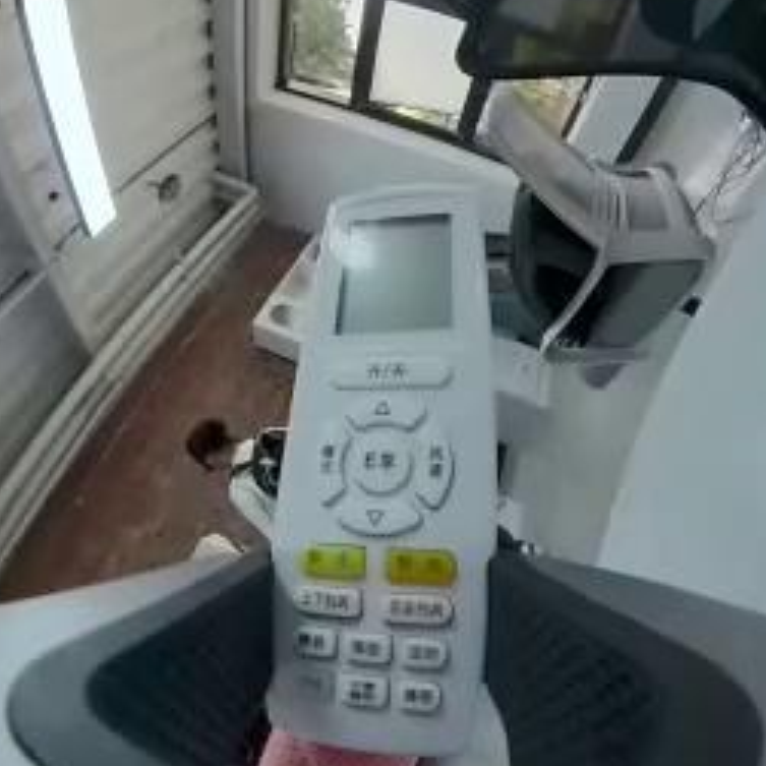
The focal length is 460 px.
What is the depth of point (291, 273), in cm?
381.3
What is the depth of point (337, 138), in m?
3.640
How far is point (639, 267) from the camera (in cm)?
89.8
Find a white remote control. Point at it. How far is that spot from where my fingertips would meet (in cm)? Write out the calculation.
Where the fingertips would meet: at (358, 554), depth ≈ 10.7 cm
White remote control: at (386, 514), depth ≈ 9.4 cm
Forward = object depth - fingertip depth = 9.4 - 10.7 = -1.3 cm
Right of the fingertips ≈ 0.7 cm
Down from the fingertips ≈ -1.6 cm
Straight-line distance = √(forward² + right² + down²) = √((-1.3)² + 0.7² + (-1.6)²) = 2.2 cm
